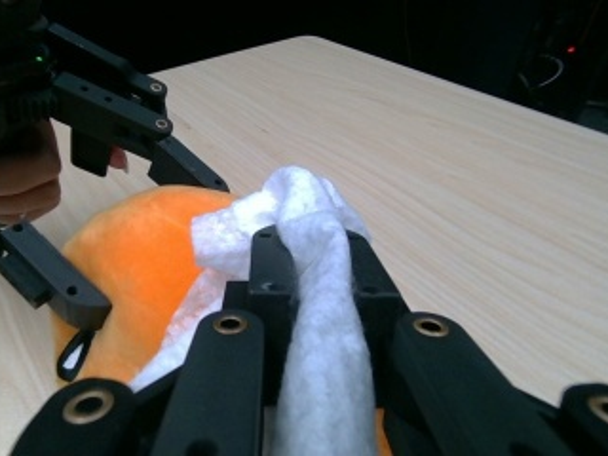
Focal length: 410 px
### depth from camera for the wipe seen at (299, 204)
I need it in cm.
Approx. 11.3 cm

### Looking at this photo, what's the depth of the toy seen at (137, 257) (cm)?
Approx. 11.3 cm

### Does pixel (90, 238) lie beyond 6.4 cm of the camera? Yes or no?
Yes

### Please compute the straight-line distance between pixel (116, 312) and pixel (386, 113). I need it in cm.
Approx. 41.0 cm

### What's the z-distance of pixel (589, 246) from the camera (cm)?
Approx. 30.6 cm

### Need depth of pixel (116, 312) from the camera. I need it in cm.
Approx. 10.4 cm

